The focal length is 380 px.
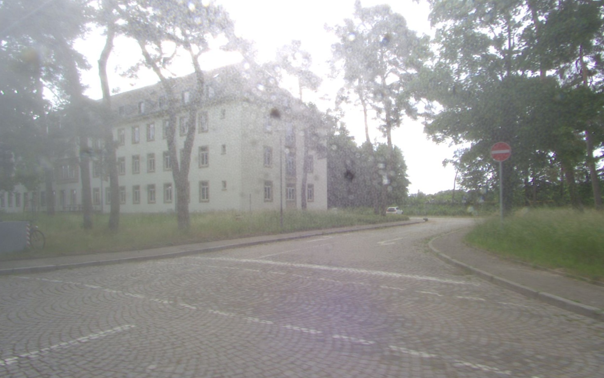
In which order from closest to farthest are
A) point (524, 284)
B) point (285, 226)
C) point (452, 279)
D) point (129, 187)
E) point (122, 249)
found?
1. point (524, 284)
2. point (452, 279)
3. point (122, 249)
4. point (285, 226)
5. point (129, 187)

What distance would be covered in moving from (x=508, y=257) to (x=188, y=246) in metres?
10.9

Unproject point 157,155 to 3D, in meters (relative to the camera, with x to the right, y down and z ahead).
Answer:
(-16.78, -3.66, 44.80)

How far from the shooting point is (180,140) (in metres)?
42.5

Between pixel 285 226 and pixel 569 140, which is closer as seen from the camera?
pixel 569 140

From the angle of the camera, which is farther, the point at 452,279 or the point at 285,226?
the point at 285,226

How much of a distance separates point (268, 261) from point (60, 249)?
7040 millimetres

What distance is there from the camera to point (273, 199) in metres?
41.4

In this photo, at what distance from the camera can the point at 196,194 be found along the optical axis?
40982 millimetres

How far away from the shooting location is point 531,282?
23.0 ft

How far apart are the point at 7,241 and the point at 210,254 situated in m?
6.00

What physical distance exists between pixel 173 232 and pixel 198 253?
319cm

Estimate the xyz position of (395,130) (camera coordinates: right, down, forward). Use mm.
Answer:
(10693, -6366, 43049)

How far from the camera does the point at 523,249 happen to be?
9655 millimetres

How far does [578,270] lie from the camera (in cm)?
721

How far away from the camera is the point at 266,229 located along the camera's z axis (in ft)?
65.8

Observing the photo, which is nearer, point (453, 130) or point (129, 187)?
point (453, 130)

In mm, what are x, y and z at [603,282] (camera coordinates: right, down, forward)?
(5475, 1628, 6544)

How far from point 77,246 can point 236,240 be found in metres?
5.85

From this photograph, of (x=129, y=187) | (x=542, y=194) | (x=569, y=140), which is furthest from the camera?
(x=542, y=194)

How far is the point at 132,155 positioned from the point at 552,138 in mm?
45025

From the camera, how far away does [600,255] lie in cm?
719

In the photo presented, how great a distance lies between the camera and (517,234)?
10016mm
